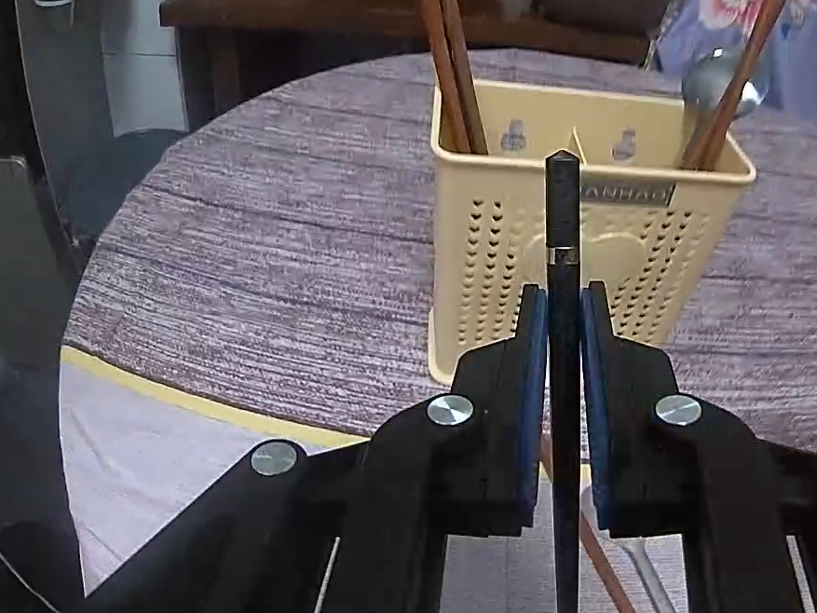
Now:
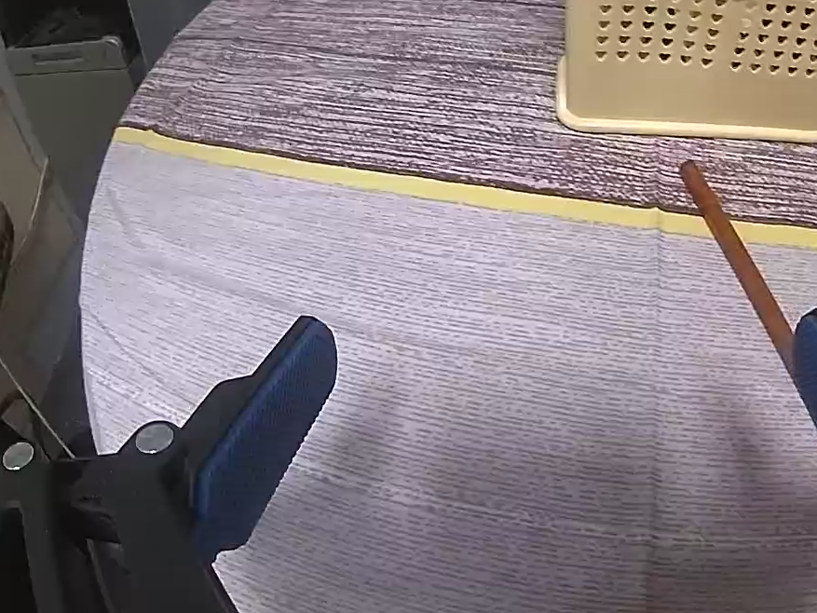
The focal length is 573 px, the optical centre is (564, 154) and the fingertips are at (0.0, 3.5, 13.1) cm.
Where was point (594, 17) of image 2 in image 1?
[456, 319]
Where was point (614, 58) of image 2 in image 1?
[472, 341]
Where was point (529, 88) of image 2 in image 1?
[406, 341]
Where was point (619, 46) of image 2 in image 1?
[476, 334]
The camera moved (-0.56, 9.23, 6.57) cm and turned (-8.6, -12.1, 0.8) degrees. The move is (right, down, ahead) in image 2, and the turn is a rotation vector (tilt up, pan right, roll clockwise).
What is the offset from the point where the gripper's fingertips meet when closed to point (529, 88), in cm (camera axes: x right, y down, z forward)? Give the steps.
Same point in image 1: (406, 341)
Lens distortion: too large to triangulate
Depth ≈ 27.5 cm
Right of the camera = (x − centre x) × depth / focal length = (529 − 564) × 27.5 / 573 = -1.7 cm
Down from the camera = (y − centre y) × depth / focal length = (88 − 154) × 27.5 / 573 = -3.2 cm
Offset = (right, down, depth) − fingertips = (-1.7, -3.2, 27.5) − (0.0, 3.5, 13.1) = (-1.7, -6.7, 14.4) cm
Between the fingers? no
